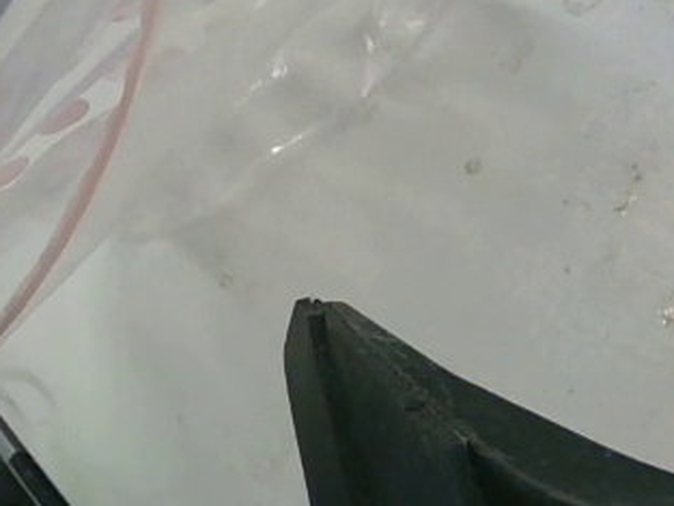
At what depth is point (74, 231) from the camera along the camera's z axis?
50.4cm

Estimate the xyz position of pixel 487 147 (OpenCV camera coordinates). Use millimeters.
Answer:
(59, -44, 403)

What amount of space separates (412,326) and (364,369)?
0.943 ft

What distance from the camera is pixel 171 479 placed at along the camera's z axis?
0.433 metres

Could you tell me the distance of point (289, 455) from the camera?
0.407 m

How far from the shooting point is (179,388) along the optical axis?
44.5 cm

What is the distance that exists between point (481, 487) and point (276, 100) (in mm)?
397

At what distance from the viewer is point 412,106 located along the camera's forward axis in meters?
0.426

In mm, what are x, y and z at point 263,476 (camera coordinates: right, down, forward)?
(-33, 96, 411)

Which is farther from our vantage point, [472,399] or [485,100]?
[485,100]

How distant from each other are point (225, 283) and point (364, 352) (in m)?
0.338

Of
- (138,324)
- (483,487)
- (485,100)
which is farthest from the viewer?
(138,324)

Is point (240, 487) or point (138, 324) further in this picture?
point (138, 324)

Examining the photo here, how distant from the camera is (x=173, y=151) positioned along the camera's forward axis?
0.489 metres

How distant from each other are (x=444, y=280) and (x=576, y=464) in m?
0.309

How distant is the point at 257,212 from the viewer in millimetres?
452

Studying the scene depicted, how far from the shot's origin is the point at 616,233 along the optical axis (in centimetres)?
37.0

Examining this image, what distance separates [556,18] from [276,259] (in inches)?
6.14

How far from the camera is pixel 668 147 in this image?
0.369 m

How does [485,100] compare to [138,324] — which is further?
[138,324]

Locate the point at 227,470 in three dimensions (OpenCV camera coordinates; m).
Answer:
(-0.050, 0.096, 0.420)

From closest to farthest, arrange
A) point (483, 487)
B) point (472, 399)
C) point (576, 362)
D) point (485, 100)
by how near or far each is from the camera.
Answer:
point (483, 487)
point (472, 399)
point (576, 362)
point (485, 100)

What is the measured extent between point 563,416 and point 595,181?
88mm
